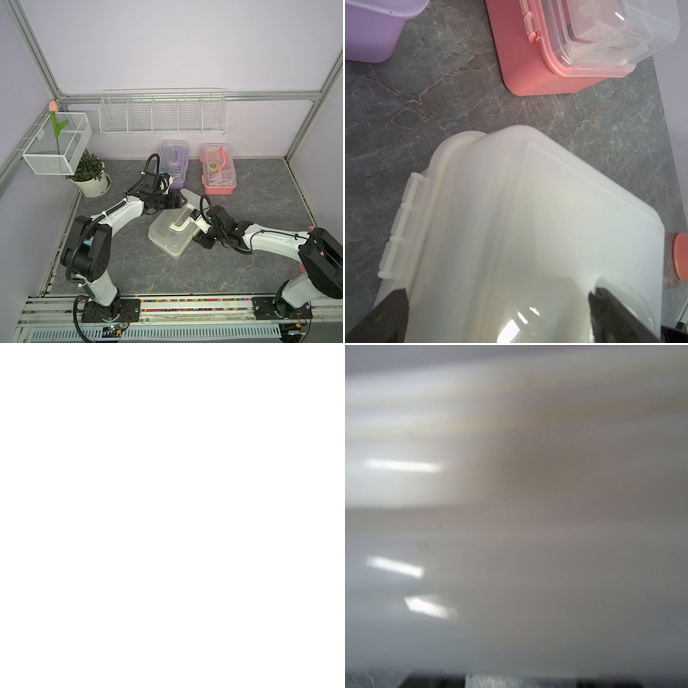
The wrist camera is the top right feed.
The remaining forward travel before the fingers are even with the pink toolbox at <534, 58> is 16.3 centimeters.
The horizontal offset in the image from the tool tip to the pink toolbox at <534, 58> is 3.7 centimeters right.
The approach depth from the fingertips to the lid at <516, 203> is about 1.0 centimeters.
